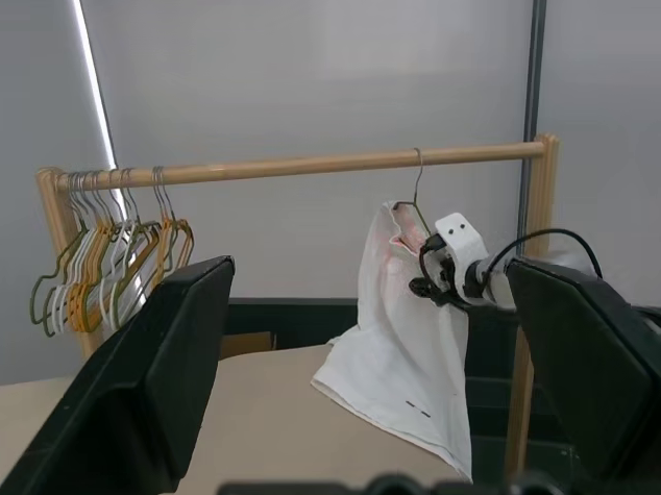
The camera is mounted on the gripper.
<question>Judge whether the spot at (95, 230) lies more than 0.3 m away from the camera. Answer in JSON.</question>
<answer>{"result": true}</answer>
